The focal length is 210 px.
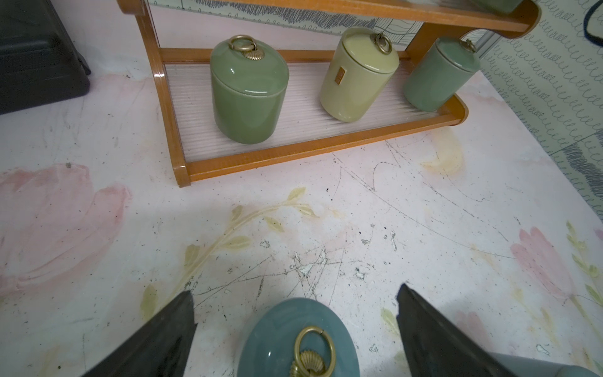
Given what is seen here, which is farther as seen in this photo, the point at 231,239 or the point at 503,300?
the point at 503,300

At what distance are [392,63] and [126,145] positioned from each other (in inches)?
12.51

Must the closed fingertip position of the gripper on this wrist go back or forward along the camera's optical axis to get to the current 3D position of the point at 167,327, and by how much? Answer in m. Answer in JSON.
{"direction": "back", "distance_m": 0.020}

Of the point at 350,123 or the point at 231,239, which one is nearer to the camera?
the point at 231,239

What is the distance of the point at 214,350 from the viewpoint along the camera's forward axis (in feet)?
0.579

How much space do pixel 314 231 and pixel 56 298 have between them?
0.226 metres

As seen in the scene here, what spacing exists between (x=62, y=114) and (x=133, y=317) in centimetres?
21.6

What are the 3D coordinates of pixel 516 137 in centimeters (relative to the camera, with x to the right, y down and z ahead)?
(49.6, -9.8, 47.7)

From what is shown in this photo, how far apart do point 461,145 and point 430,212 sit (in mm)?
188

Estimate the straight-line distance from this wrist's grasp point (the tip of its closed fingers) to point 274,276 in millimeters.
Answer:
127

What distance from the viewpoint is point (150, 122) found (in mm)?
250

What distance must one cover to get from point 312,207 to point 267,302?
10.8cm

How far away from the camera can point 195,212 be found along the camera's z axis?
220mm

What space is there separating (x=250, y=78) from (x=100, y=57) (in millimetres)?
235

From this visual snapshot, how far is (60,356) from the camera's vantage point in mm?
152

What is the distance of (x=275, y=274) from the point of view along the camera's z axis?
215 mm

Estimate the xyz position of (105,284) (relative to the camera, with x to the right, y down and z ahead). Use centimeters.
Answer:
(-16.0, 7.9, 17.6)

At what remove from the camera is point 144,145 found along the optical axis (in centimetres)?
23.6

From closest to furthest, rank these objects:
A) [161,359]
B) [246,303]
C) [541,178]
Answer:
[161,359] → [246,303] → [541,178]

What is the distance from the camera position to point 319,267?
230mm

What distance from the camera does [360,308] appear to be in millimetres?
223

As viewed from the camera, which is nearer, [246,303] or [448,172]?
[246,303]

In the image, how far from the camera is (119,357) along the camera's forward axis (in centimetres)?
6.1

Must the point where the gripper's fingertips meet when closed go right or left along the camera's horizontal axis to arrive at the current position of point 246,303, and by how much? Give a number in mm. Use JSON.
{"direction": "left", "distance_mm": 48}

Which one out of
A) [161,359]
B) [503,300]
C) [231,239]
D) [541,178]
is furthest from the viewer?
[541,178]

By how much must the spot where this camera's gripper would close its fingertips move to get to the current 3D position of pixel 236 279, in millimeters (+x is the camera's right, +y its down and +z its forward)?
(-58, 36, 108)

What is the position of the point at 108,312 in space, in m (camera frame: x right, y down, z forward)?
(-0.151, 0.097, 0.169)
